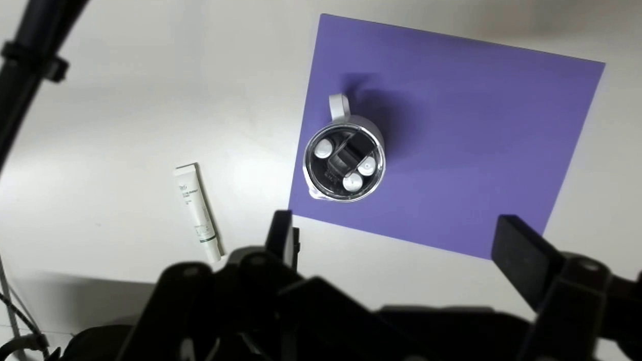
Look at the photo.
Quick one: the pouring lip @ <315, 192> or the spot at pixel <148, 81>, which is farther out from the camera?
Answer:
spot at pixel <148, 81>
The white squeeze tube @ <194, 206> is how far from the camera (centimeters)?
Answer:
52.3
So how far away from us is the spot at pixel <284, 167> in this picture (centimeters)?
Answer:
50.6
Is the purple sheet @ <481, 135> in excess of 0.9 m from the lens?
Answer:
No.
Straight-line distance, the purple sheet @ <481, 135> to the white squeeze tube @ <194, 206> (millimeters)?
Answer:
388
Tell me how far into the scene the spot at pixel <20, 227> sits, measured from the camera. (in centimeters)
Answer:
59.7
